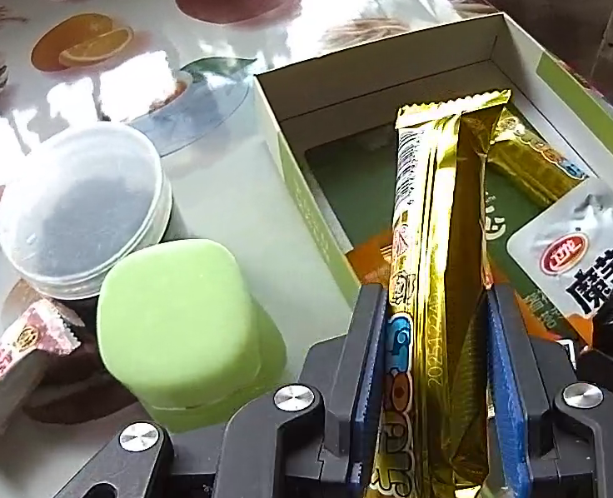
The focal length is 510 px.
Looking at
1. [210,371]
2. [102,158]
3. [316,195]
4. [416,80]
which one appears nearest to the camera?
[210,371]

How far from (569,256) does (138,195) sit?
6.39 inches

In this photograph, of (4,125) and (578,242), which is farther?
(4,125)

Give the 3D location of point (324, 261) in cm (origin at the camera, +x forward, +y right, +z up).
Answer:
(21.9, 0.8, -0.5)

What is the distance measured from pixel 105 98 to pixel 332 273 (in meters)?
0.177

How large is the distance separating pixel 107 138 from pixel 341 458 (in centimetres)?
15.2

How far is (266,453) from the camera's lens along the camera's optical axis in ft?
0.244

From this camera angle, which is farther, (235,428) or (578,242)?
(578,242)

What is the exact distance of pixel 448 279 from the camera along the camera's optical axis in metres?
0.109

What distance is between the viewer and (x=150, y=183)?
172 millimetres

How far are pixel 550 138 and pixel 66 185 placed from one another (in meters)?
0.233

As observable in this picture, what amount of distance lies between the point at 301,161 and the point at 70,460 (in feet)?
0.569

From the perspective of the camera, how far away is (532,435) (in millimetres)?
72

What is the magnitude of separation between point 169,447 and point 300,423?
2.3 centimetres

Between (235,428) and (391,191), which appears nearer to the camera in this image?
(235,428)

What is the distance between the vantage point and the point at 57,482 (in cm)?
17.7

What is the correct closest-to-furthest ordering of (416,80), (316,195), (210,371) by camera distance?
(210,371) < (316,195) < (416,80)

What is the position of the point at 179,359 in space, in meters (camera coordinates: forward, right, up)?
(0.136, -0.036, -0.030)

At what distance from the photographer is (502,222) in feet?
0.727

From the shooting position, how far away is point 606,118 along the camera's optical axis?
0.209 m

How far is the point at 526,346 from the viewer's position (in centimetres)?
9.1

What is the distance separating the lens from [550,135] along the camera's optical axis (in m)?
0.246

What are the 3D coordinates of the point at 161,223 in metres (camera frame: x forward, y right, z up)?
(0.171, -0.050, 0.007)
